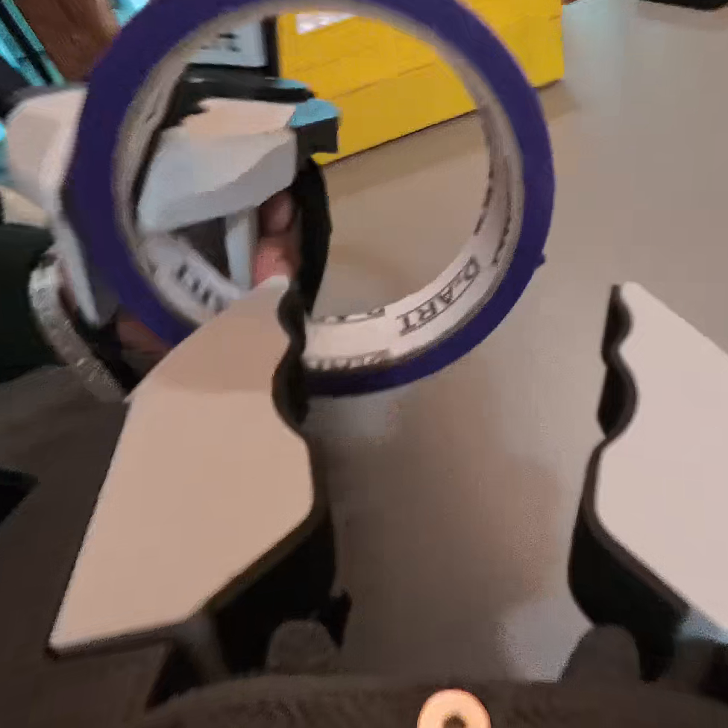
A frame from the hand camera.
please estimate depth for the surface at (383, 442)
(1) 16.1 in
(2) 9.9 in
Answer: (2)
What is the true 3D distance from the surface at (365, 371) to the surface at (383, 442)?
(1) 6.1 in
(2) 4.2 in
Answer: (2)
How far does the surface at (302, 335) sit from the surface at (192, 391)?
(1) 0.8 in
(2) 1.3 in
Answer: (2)
